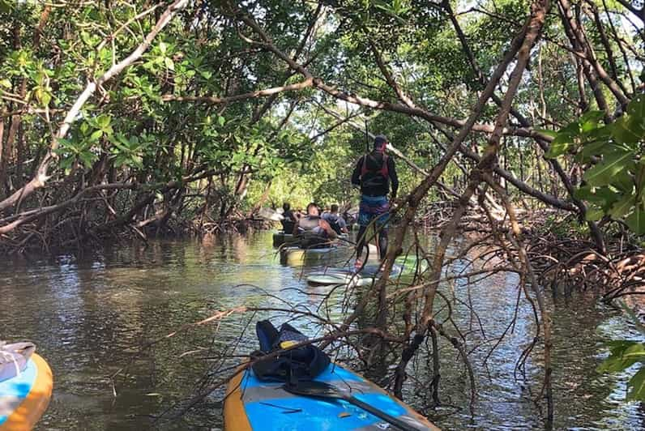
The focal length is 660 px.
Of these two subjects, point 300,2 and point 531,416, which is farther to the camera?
point 300,2

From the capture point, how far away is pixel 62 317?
7.00m

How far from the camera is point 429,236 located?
19.7 metres

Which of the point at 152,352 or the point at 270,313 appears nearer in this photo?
the point at 152,352

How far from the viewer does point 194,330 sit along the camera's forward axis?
249 inches

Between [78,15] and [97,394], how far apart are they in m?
6.15

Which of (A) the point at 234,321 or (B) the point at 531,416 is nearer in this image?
(B) the point at 531,416

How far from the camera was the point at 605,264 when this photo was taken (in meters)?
7.34

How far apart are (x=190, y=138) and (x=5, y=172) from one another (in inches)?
230

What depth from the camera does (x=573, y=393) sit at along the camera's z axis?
450 centimetres

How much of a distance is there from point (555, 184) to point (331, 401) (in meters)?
10.9

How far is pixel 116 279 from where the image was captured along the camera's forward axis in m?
9.95

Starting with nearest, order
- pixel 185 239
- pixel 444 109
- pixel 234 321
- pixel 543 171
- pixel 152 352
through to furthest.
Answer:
pixel 152 352
pixel 234 321
pixel 444 109
pixel 185 239
pixel 543 171

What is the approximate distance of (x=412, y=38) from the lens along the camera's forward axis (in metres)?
7.91

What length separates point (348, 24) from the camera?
7289 millimetres

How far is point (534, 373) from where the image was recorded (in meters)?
4.99

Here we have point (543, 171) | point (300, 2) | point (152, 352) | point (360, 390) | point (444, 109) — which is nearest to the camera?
point (360, 390)

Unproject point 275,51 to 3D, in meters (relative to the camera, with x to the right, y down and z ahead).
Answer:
(-0.40, -1.40, 5.68)

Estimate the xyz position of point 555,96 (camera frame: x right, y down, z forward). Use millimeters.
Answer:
(5923, -3018, 16859)

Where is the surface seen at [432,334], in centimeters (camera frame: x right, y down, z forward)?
(67, 72, 404)

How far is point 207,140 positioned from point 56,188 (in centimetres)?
754

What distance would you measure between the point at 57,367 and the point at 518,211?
42.8ft

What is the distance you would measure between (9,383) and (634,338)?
5150 mm
